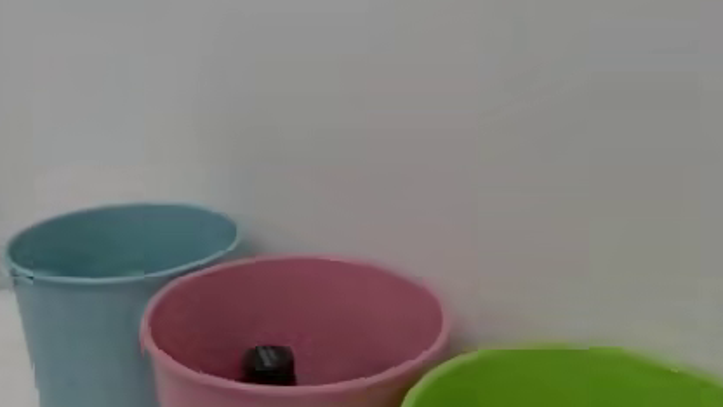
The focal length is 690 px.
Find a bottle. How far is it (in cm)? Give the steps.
Pixel: (259, 364)
Edge pixels: (242, 365), (294, 365)
Apparent size = 294 - 242 = 52 px
Physical size ~ 3.4 cm
Distance = focal length * physical size / apparent size = 690 * 3.4 / 52 = 45.1 cm
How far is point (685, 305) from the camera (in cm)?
33.0
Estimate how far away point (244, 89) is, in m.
0.50
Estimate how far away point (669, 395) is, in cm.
31.9
